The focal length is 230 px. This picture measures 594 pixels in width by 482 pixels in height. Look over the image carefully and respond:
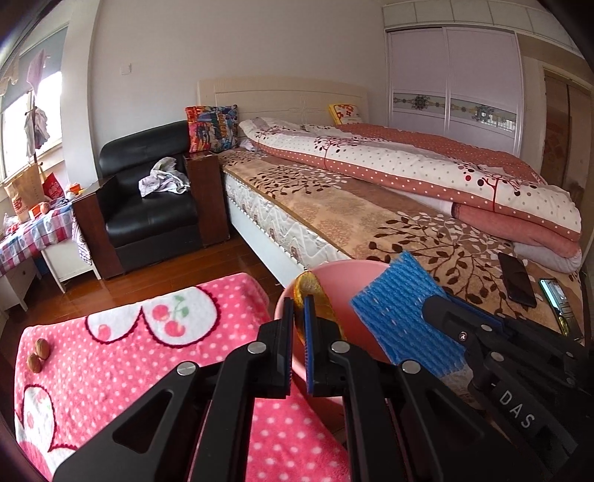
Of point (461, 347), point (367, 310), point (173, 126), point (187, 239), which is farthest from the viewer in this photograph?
point (173, 126)

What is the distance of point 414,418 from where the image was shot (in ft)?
0.149

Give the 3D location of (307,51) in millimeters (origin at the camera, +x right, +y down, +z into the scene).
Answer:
(101, -1892, 1647)

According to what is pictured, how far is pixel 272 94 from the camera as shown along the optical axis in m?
1.642

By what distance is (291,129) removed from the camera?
1.257m

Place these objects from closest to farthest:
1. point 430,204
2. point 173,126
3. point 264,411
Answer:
point 264,411, point 430,204, point 173,126

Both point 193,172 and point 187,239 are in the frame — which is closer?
point 193,172

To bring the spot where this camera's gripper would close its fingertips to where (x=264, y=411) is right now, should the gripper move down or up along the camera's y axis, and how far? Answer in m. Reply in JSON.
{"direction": "down", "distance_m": 0.135}

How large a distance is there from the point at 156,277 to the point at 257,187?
2.681 ft

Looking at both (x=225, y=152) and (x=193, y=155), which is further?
(x=225, y=152)

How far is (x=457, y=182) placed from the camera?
1.426ft

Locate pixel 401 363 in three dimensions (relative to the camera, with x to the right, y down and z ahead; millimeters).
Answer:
(37, 43, 68)

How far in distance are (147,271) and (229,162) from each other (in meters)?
0.812

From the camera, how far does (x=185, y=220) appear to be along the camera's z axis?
116.8 centimetres

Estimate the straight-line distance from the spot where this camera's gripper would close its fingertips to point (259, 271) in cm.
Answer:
105.7

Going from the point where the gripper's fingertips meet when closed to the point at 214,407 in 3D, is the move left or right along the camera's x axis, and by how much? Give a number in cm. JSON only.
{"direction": "left", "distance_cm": 2.4}

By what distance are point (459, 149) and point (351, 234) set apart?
1.257 m

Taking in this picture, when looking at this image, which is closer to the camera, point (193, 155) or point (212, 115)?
point (193, 155)

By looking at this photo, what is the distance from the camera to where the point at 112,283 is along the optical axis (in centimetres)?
104.5

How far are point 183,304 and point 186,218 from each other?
999 mm

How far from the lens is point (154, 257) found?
1.159 metres

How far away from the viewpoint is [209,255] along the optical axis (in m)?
1.277

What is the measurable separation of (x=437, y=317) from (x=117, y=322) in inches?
15.77

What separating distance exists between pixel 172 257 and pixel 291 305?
1371 mm

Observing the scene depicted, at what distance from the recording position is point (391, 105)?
2432mm

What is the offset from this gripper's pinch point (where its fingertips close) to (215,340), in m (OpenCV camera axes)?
(-0.107, 0.090, 0.134)

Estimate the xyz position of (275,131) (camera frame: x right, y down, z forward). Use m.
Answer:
(-0.132, -0.680, 1.250)
